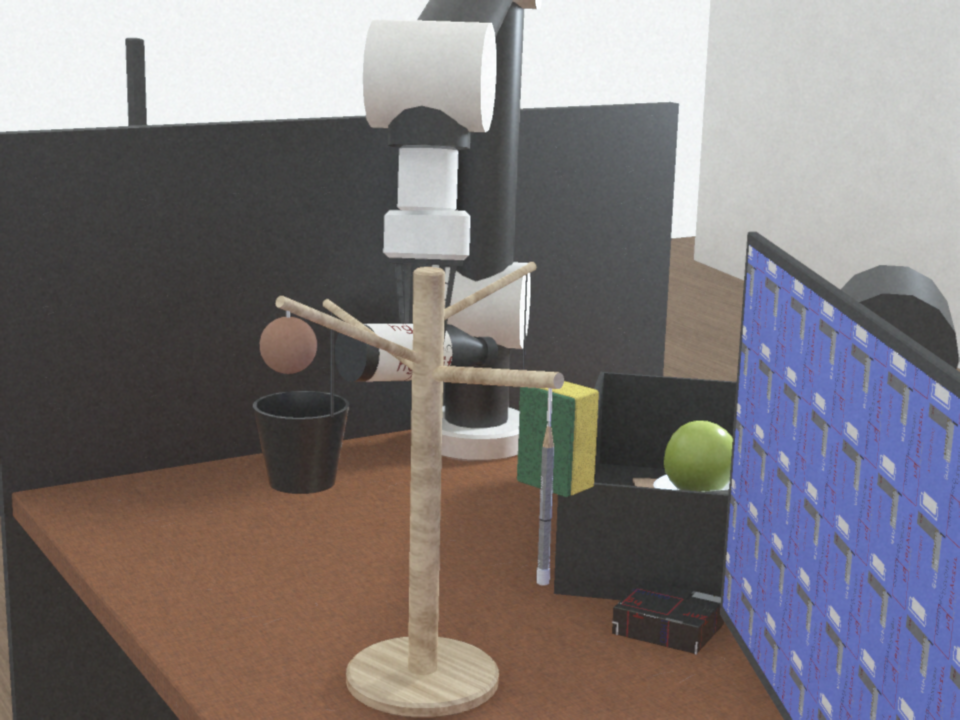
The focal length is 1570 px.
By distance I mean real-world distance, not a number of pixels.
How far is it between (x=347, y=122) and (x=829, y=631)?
3.552ft

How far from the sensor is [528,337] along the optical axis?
6.987 ft

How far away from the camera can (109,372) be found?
6.018 feet

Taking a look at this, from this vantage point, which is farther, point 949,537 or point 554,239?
point 554,239

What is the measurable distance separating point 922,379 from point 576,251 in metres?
1.29

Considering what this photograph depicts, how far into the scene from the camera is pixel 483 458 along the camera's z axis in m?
1.95

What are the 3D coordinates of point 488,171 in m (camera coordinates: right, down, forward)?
(0.010, -0.227, 1.898)

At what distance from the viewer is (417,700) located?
52.19 inches

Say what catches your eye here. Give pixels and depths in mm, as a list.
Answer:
- cup (301, 441): 1400 mm
- box (668, 616): 1465 mm

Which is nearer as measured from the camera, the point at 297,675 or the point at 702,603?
the point at 297,675

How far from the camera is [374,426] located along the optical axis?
6.689ft

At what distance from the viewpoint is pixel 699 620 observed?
4.784 feet

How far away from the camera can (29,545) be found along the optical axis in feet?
6.02

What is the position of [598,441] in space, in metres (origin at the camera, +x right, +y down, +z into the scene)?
(0.144, 0.099, 1.911)

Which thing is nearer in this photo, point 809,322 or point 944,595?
point 944,595

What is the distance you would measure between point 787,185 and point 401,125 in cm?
469.4

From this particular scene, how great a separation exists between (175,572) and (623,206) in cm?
86.4

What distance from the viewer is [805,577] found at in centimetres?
106.1
